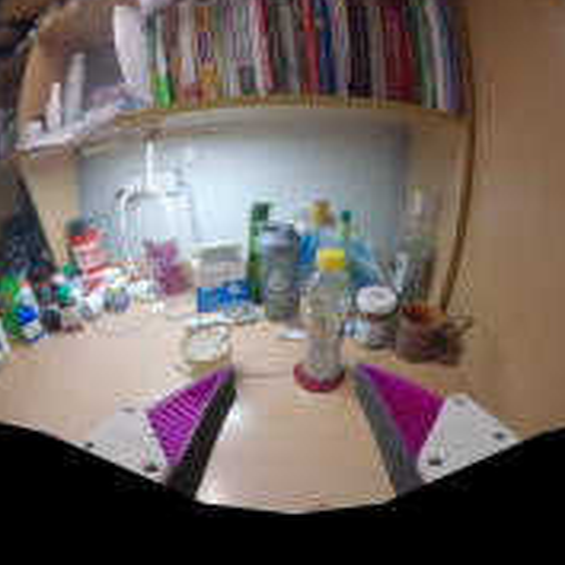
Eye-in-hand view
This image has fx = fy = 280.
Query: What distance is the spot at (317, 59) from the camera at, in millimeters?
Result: It's 345 millimeters away.
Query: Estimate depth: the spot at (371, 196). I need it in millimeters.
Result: Somewhere near 808 millimeters.
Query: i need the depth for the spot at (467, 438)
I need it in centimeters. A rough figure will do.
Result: Depth: 6 centimeters.
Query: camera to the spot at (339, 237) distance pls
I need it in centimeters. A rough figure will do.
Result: Estimated at 62 centimeters.
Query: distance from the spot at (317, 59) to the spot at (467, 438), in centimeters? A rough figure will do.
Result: I get 50 centimeters.
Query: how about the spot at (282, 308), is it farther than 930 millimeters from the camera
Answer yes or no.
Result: no
